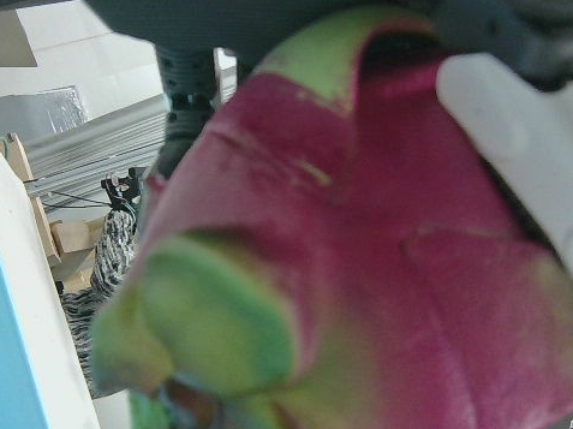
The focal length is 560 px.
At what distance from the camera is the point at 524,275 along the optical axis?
0.281 feet

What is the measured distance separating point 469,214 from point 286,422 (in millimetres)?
42

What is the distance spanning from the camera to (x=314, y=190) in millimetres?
84

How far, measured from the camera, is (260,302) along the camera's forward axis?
3.08 inches

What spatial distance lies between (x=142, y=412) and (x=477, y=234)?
0.06 m

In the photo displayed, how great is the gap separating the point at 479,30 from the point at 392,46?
1.4 cm

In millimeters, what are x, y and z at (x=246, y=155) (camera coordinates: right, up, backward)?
(-6, 9, -85)

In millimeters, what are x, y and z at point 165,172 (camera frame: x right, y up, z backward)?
(-26, 9, -120)

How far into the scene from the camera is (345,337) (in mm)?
84

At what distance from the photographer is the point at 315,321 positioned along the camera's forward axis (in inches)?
3.19

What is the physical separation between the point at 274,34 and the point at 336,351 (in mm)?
51

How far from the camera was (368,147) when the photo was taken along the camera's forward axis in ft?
0.27

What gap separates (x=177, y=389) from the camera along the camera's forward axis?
0.281 feet

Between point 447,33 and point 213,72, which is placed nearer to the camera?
point 447,33

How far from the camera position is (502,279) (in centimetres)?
8.5

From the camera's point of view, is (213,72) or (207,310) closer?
(207,310)

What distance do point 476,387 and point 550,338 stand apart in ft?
0.04

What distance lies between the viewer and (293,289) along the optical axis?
0.08m

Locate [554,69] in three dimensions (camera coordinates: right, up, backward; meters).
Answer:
(0.035, 0.019, -0.074)
